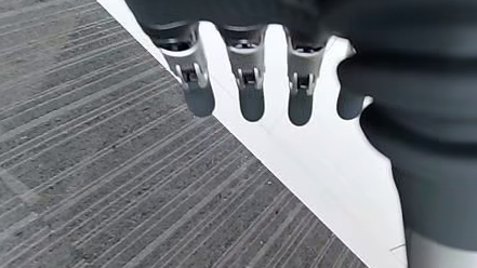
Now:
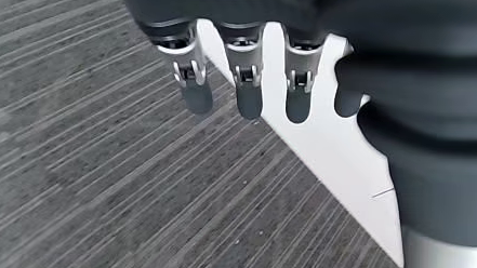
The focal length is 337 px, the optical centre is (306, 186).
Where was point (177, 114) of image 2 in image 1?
[195, 180]
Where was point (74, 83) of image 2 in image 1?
[99, 160]
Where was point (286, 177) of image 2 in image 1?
[301, 234]
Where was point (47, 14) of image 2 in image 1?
[74, 97]
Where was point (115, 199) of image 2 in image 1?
out of view
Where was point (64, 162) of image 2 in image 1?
[89, 238]
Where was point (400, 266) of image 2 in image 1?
out of view
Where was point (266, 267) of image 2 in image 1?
out of view
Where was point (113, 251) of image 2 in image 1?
out of view
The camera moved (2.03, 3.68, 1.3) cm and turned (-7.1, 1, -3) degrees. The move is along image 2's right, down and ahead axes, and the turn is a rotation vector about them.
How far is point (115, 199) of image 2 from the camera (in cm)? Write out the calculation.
Match in image 1: out of view, so can't triangulate
Estimated depth ≈ 59.5 cm
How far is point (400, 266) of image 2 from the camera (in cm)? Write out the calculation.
Match in image 1: out of view, so can't triangulate
Estimated depth ≈ 87.6 cm
